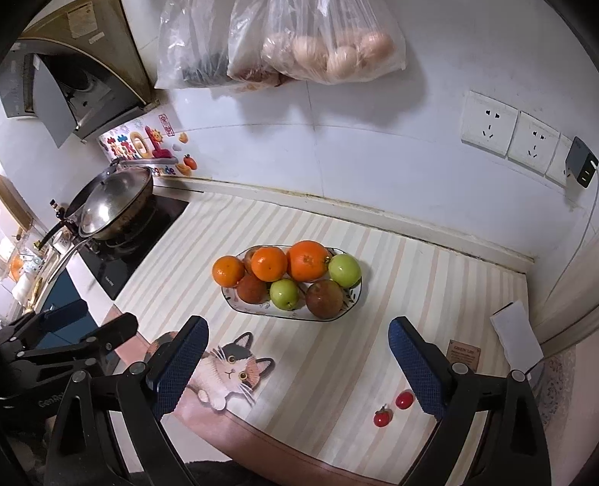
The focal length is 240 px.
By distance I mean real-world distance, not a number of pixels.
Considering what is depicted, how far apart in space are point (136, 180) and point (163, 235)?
197mm

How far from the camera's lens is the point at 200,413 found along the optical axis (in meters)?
0.32

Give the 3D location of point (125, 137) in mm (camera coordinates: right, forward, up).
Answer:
(-707, 702, 445)

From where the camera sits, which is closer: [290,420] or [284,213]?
[290,420]

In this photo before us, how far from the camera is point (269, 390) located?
1.121 feet

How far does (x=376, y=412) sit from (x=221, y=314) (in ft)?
1.14

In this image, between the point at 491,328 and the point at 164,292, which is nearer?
the point at 491,328

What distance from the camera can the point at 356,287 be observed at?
41.7 centimetres

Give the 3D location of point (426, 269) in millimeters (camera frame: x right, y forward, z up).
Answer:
(263, 438, -52)

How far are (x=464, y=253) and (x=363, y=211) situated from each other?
0.26 meters

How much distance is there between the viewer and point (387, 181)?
43.2 centimetres

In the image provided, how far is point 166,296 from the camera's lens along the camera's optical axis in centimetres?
49.7

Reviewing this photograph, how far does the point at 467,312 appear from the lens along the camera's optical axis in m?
0.36

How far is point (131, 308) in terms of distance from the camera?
0.49 metres

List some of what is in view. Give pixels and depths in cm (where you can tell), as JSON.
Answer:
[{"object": "white paper", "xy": [515, 333]}, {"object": "patterned oval plate", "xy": [355, 295], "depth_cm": 40.7}, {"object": "small card", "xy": [464, 353], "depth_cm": 31.4}]

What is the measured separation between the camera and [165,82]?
0.27 metres

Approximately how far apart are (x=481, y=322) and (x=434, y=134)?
356 mm
